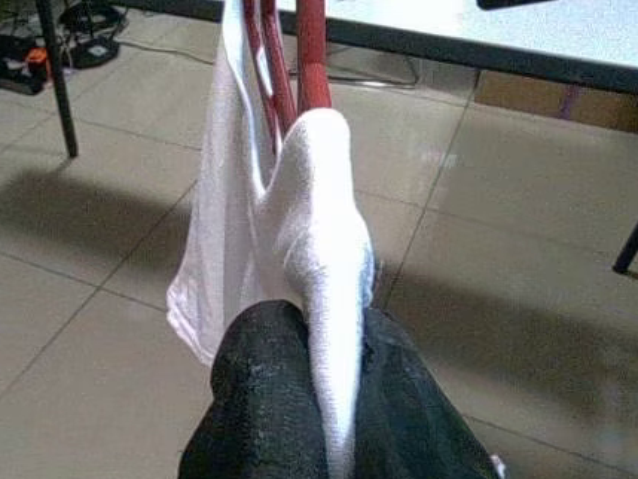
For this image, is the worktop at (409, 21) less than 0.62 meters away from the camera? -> yes
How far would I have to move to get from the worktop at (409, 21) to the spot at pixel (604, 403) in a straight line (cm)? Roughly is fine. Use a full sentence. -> Measured in 3D, the distance from the worktop at (409, 21) to the spot at pixel (604, 403) is 87 centimeters.
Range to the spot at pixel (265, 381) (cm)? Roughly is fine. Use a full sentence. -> Looking through the camera, the spot at pixel (265, 381) is about 7 centimeters away.
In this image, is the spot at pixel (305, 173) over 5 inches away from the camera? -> no
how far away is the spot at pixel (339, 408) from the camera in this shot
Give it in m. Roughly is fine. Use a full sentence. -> From the viewpoint of this photo, the spot at pixel (339, 408) is 0.07 meters away.
